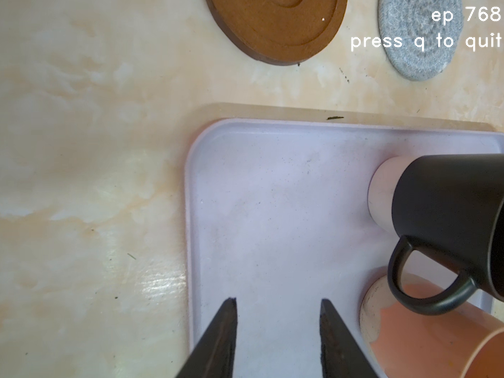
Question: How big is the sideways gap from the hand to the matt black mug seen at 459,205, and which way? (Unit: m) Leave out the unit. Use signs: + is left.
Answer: -0.115

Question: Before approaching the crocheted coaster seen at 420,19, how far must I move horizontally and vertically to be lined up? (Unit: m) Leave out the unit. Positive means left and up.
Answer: [-0.135, +0.107]

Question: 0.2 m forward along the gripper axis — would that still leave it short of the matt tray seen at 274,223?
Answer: Nope

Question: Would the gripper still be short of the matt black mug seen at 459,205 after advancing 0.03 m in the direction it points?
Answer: Yep

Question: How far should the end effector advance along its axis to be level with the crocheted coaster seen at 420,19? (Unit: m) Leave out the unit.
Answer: 0.194

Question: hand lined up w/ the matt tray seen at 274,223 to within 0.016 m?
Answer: Nope

